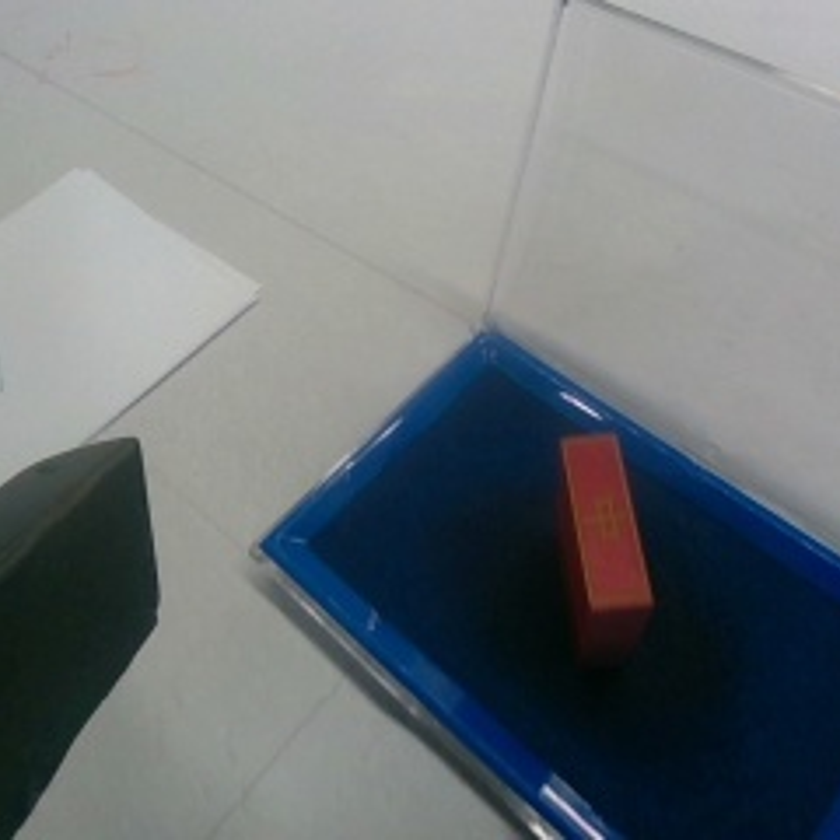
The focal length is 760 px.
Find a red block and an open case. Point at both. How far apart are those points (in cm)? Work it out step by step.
Red block: pixel (607, 547), depth ≈ 12.9 cm
Open case: pixel (449, 467), depth ≈ 18.5 cm
Offset across the image ≈ 2.9 cm
Depth offset = 18.5 − 12.9 = 5.6 cm
Straight-line distance = √(offset across the image² + depth offset²) = √(2.9² + 5.6²) = 6.3 cm
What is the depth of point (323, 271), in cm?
24.5
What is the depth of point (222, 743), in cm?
17.4
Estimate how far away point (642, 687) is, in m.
0.155
